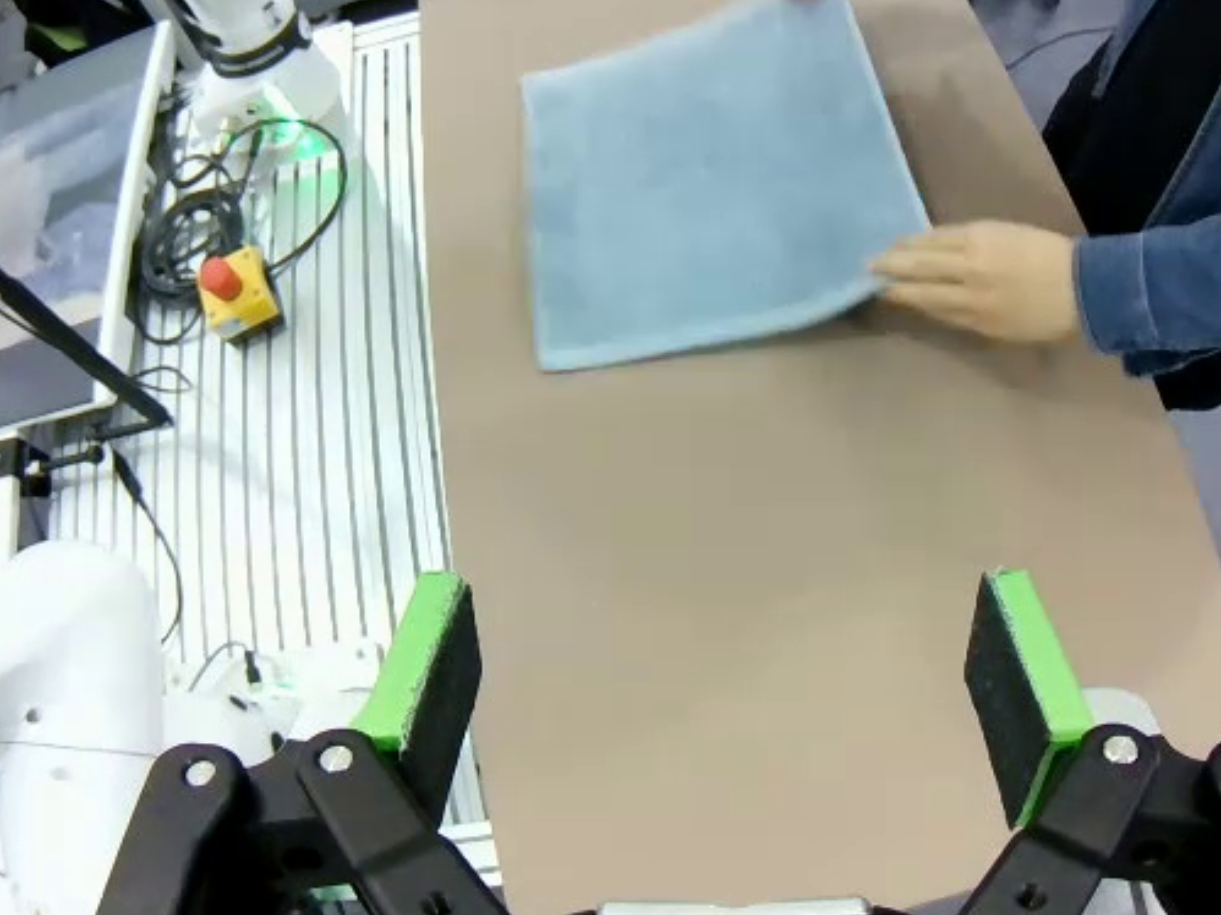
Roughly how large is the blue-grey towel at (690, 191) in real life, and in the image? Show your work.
Real span ≈ 34.4 cm
Endpoints: (531, 245), (890, 125)
Span in pixels = √((890 − 531)² + (245 − 125)²) = 379 px
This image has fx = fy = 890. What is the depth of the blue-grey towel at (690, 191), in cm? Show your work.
Depth = focal length × real span / span in pixels = 890 × 34.4 / 379 = 80.8 cm
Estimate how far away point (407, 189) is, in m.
0.983
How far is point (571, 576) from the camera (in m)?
0.651
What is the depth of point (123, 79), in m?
1.020
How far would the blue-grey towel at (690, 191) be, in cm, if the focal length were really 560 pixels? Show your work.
Depth = focal length × real span / span in pixels = 560 × 34.4 / 379 = 50.8 cm
